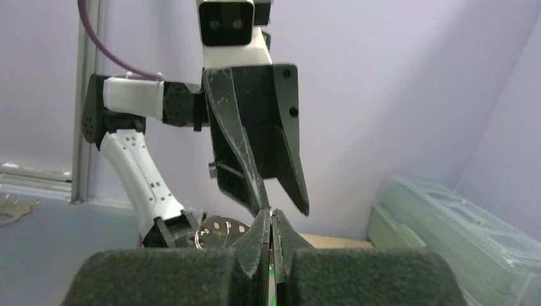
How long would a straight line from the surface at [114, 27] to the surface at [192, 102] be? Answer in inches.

Roughly 17.3 in in a straight line.

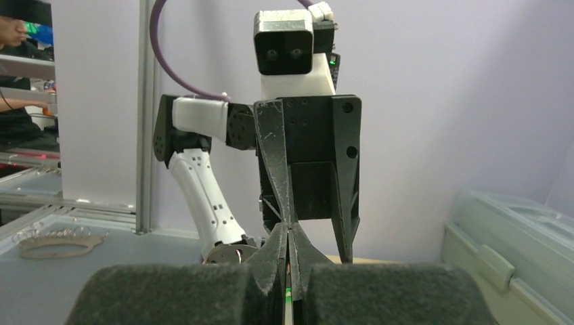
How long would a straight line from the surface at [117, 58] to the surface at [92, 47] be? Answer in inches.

Roughly 2.9 in in a straight line.

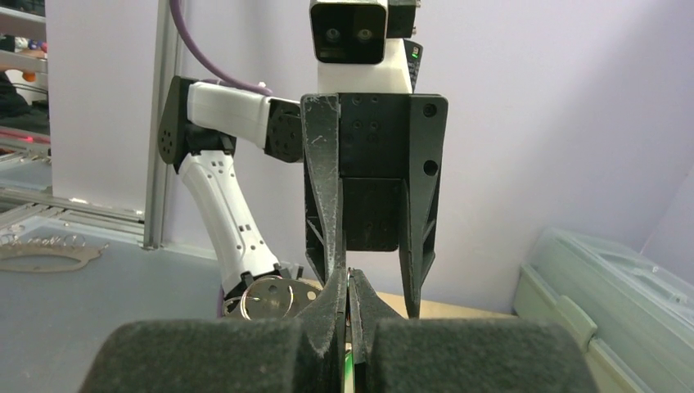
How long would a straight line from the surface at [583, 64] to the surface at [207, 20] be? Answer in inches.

Roughly 27.7 in in a straight line.

